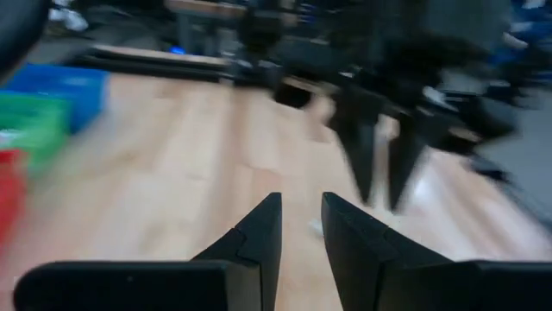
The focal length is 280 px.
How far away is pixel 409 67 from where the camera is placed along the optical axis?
0.650 feet

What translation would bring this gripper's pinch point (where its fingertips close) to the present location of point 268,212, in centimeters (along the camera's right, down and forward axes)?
(-1.3, -0.2, -2.3)

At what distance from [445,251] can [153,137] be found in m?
0.383

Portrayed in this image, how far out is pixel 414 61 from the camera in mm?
197

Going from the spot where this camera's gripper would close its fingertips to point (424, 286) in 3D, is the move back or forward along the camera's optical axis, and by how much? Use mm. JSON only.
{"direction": "back", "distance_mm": 65}

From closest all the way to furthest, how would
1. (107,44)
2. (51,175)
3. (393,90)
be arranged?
(393,90) → (51,175) → (107,44)

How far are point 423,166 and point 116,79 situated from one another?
578mm

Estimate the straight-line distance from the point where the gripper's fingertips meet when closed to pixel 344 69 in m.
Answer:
0.117

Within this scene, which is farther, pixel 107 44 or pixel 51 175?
pixel 107 44

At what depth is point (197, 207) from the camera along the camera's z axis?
292mm

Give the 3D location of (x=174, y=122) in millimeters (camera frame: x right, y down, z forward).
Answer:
(-160, -56, 434)

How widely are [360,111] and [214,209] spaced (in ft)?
0.590

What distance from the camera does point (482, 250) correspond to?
292mm

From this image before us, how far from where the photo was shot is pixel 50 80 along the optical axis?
42.1 cm

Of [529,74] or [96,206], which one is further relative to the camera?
[529,74]

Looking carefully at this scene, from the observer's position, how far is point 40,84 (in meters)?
0.421

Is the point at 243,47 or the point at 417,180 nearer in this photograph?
the point at 417,180

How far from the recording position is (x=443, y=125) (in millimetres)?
200

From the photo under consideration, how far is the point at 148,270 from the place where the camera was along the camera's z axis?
0.035 m

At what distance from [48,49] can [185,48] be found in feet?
7.380

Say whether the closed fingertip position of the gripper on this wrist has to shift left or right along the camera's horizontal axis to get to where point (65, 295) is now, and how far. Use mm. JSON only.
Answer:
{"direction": "left", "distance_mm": 38}

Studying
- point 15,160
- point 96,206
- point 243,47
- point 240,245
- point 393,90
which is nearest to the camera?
point 240,245

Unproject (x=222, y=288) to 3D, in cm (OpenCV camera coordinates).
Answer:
(-0.7, 1.7, 3.6)

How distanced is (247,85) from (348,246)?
55.4 cm

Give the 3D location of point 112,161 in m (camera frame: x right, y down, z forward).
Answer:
(-0.200, 0.004, 0.337)

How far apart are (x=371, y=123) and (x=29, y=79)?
1.647 ft

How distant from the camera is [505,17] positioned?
0.157m
